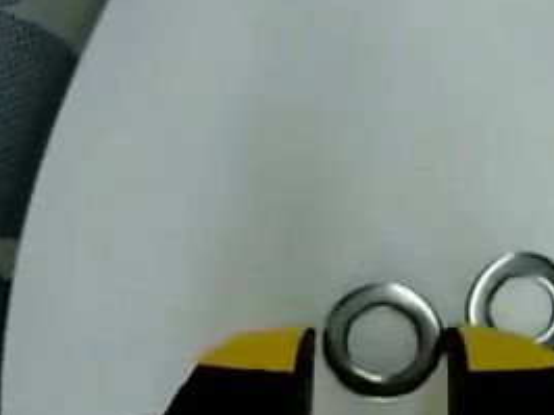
(1) How far is point 465,23 from me, looking through this camera?
Solution: Its depth is about 150 mm.
(2) What's the depth to point 180,263?
Solution: 149 mm, roughly.
(3) distance camera point 115,411
Solution: 140 mm from the camera.
(4) What's the depth to point 219,109?
Solution: The camera is 161 mm from point 219,109.
(5) Estimate how far from the lens point 128,153 is.
Solution: About 165 mm from the camera.
